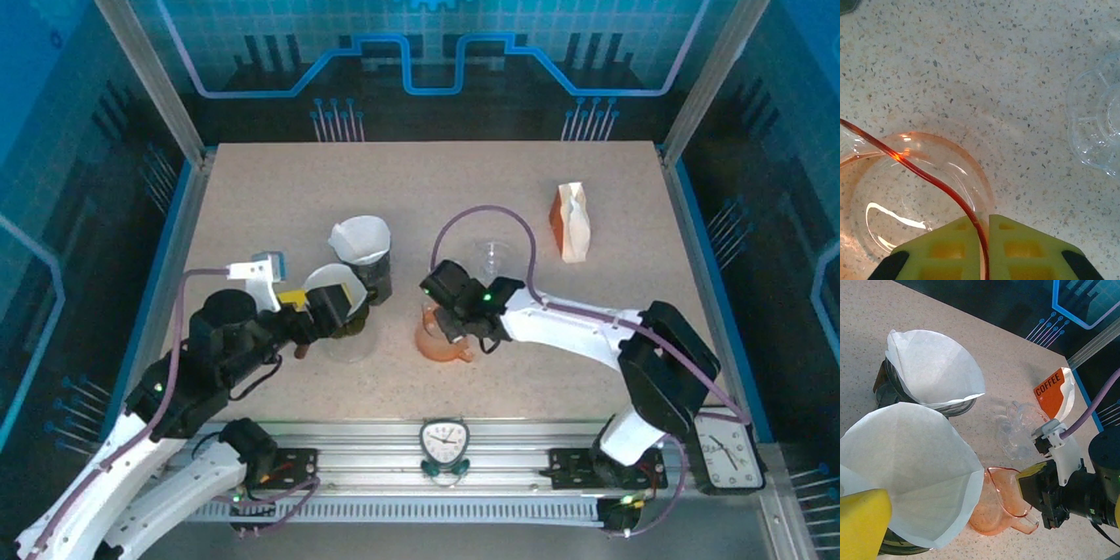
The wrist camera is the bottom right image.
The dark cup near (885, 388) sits 281 mm from the camera.
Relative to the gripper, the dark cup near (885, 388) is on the left.
